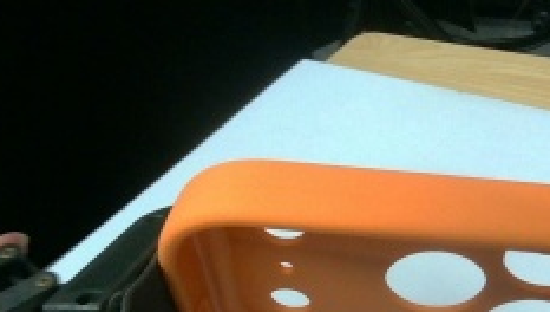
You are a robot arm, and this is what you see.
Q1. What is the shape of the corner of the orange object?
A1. Smoothly rounded

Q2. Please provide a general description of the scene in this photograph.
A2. An orange object with rounded corners and several holes is in the foreground, beside dark gripper parts at the lower left. Behind it lies a flat, pale white surface, with a light wood-coloured surface further back. The upper left of the view is very dark.

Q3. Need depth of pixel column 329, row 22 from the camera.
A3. About 154.7 cm.

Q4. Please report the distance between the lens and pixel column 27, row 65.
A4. About 95.1 cm.

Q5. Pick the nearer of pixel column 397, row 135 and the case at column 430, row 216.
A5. The case at column 430, row 216.

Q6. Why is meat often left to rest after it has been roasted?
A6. Resting allows the meat to retain more of its juices when it is carved.

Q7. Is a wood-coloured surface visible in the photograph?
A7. Yes, a light wood-coloured surface is visible.

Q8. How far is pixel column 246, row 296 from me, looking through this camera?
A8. About 8.9 cm.

